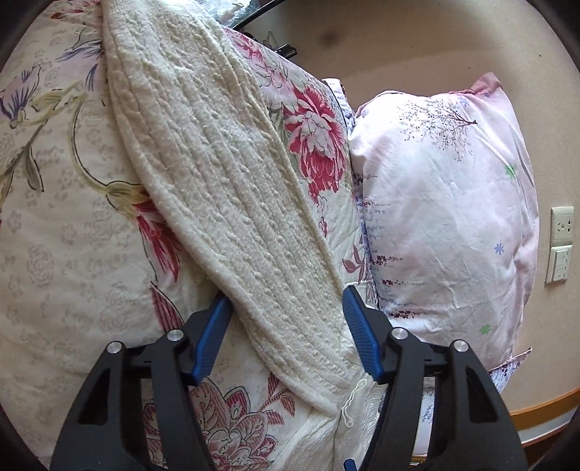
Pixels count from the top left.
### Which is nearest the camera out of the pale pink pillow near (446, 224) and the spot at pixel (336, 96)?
The pale pink pillow near (446, 224).

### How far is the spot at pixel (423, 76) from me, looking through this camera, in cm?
31.1 cm.

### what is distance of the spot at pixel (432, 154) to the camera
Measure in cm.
21.9 cm.

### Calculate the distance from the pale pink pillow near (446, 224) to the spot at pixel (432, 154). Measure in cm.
8.8 cm.

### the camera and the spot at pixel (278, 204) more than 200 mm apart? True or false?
False.

